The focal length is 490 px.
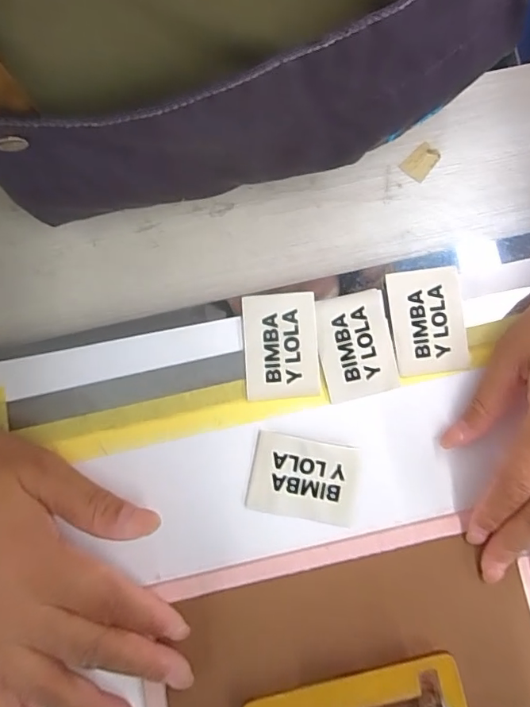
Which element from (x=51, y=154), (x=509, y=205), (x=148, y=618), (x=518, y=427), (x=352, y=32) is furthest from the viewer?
(x=509, y=205)

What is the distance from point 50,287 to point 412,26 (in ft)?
0.81

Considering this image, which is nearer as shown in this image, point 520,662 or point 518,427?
point 518,427

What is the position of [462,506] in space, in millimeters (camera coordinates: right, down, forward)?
(107, 80, 264)

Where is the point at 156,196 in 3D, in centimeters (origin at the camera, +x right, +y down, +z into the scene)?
(-5.6, -8.4, 25.3)

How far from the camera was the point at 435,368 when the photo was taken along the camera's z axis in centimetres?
26.9

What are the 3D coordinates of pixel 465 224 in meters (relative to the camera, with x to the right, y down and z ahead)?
(0.129, -0.083, 0.292)

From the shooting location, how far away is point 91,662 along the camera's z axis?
25.1 cm

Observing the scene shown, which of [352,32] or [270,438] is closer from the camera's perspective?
[352,32]

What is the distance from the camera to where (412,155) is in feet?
0.97

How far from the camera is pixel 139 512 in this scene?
0.839 ft

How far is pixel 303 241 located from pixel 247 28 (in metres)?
0.14

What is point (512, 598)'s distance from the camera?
26.5cm

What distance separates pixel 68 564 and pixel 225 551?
76 millimetres

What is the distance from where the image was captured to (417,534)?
0.27m

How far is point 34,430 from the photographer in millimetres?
288

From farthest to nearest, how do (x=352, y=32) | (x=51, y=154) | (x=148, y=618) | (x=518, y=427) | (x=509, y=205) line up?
(x=509, y=205), (x=148, y=618), (x=518, y=427), (x=51, y=154), (x=352, y=32)

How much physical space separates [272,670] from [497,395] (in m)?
0.18

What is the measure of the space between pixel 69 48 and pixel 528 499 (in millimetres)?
276

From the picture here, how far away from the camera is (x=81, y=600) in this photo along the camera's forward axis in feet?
0.82

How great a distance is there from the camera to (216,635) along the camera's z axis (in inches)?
10.89

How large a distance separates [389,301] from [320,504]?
117mm

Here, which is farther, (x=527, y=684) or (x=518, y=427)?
(x=527, y=684)
